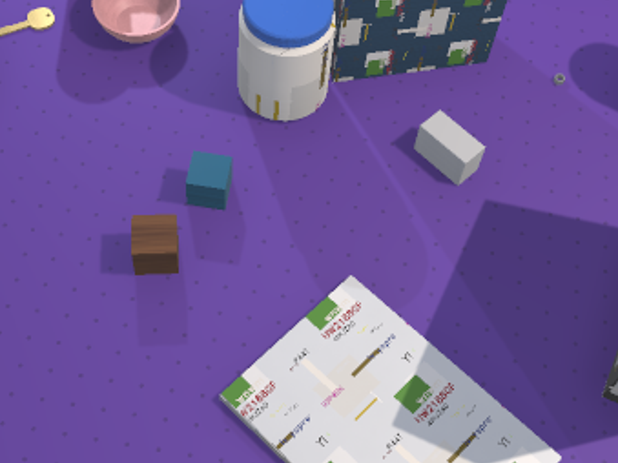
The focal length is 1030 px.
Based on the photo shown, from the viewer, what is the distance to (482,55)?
3.333 feet

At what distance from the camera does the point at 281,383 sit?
2.726ft

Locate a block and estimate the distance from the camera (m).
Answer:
(449,146), 0.927 m

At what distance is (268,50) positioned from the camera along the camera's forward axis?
2.917 feet

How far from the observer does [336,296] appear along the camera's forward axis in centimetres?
87.4

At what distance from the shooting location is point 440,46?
98.9cm

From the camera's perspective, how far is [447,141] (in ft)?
3.052

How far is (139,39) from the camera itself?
0.982 meters

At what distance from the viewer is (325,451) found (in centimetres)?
80.5
